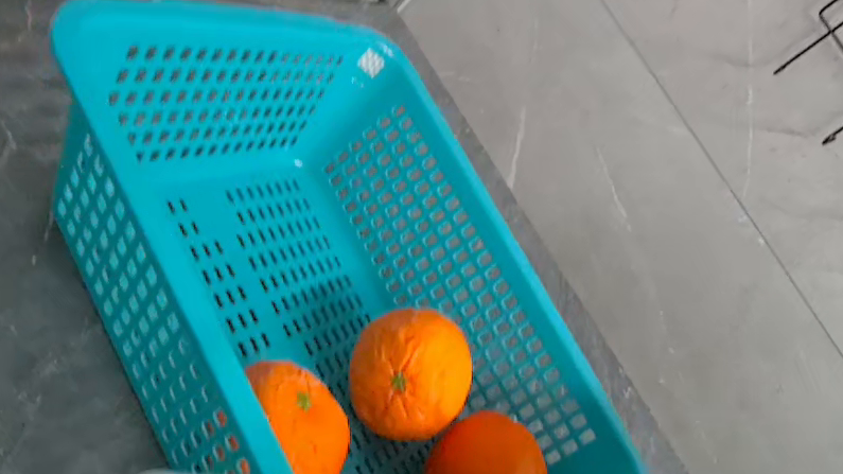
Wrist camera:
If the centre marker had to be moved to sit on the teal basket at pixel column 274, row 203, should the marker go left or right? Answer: Left.
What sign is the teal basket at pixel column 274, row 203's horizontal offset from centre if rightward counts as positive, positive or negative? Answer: Negative.
